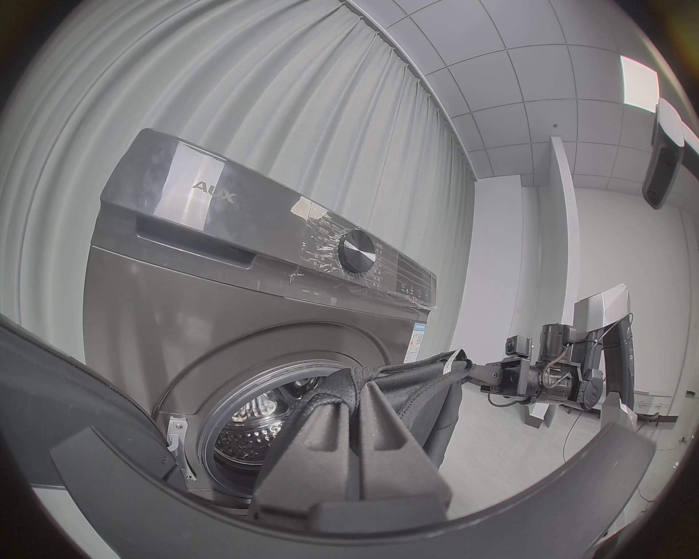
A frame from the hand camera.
**Question:** Which is closer: the surface at [493, 280], the surface at [247, 117]?
**Answer:** surface at [247, 117]

**Question:** From this vantage point, how far off is the surface at [449, 160], in m? Digits only.
**Answer:** 1.74

**Question:** Has the surface at [480, 238] got more than 1.1 metres of space between it and the camera?
**Answer:** yes

**Question:** Depth ordering question: the surface at [372, 192] in front of the surface at [335, 292] relative to the camera?
**Answer:** no

**Question:** In this picture, how far from the camera is the surface at [471, 181], in m? Digits only.
**Answer:** 2.40

**Question:** how far is it the surface at [372, 192] to the surface at [471, 181]
Use m. Digits only.
**Answer:** 2.46

**Question:** If I drew a straight line from the surface at [335, 292] to the surface at [493, 280], how long would it be, in m? Digits only.
**Answer:** 2.59

